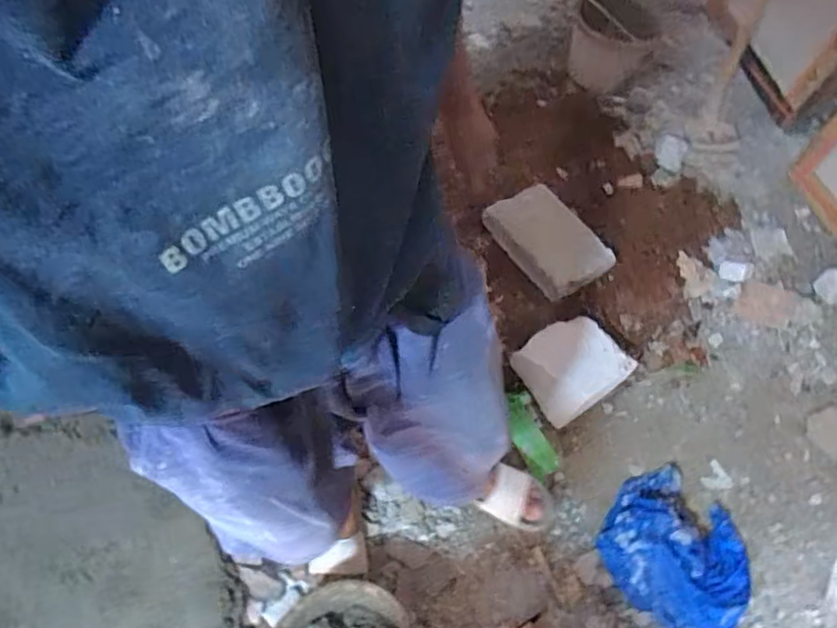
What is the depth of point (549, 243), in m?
1.510
